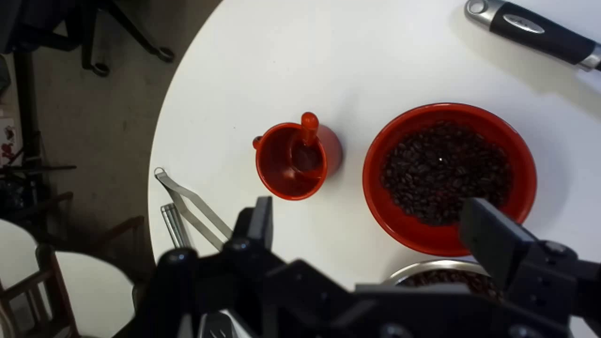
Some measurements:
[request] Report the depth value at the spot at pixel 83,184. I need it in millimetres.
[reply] around 1959 millimetres
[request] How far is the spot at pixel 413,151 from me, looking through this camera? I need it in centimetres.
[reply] around 41.4 centimetres
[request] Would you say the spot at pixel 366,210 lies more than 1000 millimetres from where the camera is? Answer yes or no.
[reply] no
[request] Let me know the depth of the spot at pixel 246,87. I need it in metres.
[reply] around 0.498 metres
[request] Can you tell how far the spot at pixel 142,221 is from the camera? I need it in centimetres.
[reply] around 170.5 centimetres
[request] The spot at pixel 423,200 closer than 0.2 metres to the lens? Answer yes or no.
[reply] no
